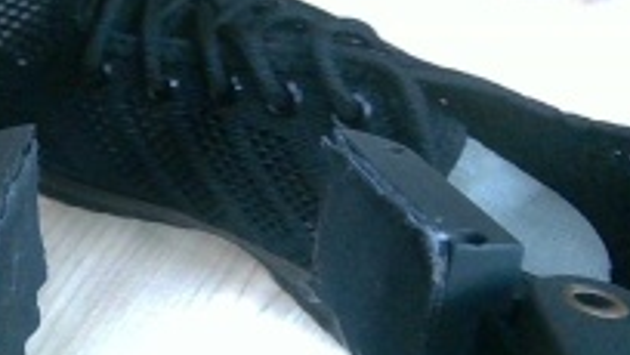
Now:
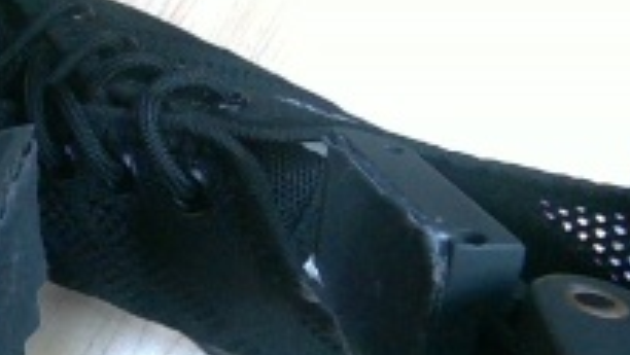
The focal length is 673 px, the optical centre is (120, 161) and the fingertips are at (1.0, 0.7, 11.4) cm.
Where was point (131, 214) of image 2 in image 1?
[288, 138]
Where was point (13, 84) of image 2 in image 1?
[186, 27]
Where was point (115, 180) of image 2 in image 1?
[280, 106]
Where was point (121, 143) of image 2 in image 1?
[289, 72]
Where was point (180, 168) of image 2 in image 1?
[344, 90]
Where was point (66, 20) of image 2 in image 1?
out of view
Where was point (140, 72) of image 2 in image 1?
[292, 19]
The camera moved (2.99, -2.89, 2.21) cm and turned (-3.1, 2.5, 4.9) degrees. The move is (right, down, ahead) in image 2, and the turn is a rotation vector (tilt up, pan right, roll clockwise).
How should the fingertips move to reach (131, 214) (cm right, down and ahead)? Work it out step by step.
Match in image 1: (288, 138)
Lens distortion: small
Without the rotation = (288, 138) rotated by (3.1, -2.5, -4.9) degrees = (254, 89)
Parallax in y = 89 - 214 = -125 px
Pixels from centre = 89 - 161 = -72 px
Depth = (focal length * move down - pixels from centre * move ahead) / parallax = (673 * (-2.89) - (-72) * 2.21) / (-125) = (-1944.97 - (-159.12)) / (-125) = -1785.85 / (-125) = 14.3 cm
Right of the camera = (x - centre x) * depth / focal length = (131 - 120) * 14.3 / 673 = 0.2 cm
Down from the camera = (y - centre y) * depth / focal length = (214 - 161) * 14.3 / 673 = 1.1 cm
From the fingertips = (right, down, depth) - fingertips = (0.2, 1.1, 14.3) - (1.0, 0.7, 11.4) = (-0.8, 0.4, 2.9) cm
If I closed now, would that point be between the fingertips? no
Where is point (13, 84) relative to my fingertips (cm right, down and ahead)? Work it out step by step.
Match in image 1: (186, 27)
Lens distortion: small
Without the rotation = (186, 27) rotated by (3.1, -2.5, -4.9) degrees = (144, -15)
Parallax in x = 144 - 13 = 131 px
Pixels from centre = 144 - 120 = 24 px
Depth = (focal length * move right - pixels from centre * move ahead) / parallax = (673 * 2.99 - 24 * 2.21) / 131 = (2012.27 - 53.04) / 131 = 1959.23 / 131 = 15.0 cm
Right of the camera = (x - centre x) * depth / focal length = (13 - 120) * 15.0 / 673 = -2.4 cm
Down from the camera = (y - centre y) * depth / focal length = (84 - 161) * 15.0 / 673 = -1.7 cm
From the fingertips = (right, down, depth) - fingertips = (-2.4, -1.7, 15.0) - (1.0, 0.7, 11.4) = (-3.4, -2.4, 3.6) cm
If I closed now, would that point be between the fingertips? no
